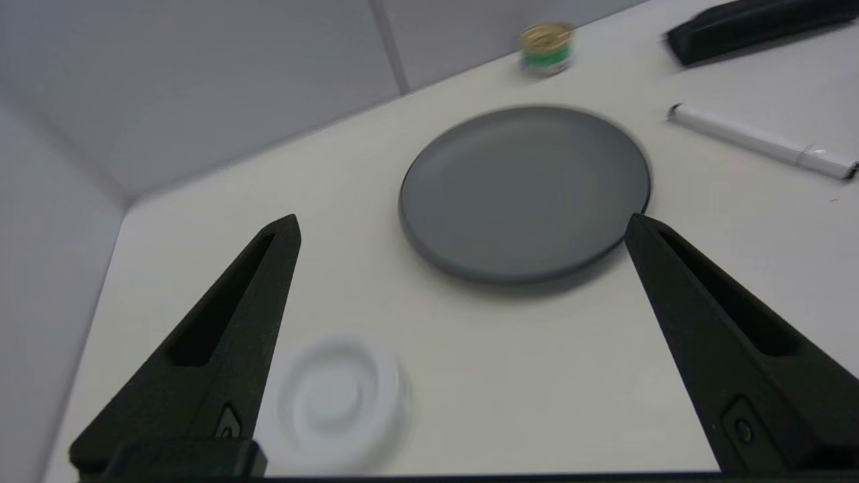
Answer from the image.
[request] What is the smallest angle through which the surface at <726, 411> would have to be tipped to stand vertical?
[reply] Roughly 13°
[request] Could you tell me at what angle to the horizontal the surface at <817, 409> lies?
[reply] Roughly 21°
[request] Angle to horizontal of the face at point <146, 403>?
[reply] Roughly 22°
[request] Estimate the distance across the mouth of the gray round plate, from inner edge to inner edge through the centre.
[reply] Roughly 20.6 centimetres
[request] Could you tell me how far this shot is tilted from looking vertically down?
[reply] Roughly 43°
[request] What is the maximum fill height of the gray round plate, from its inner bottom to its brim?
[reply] Roughly 1.6 centimetres
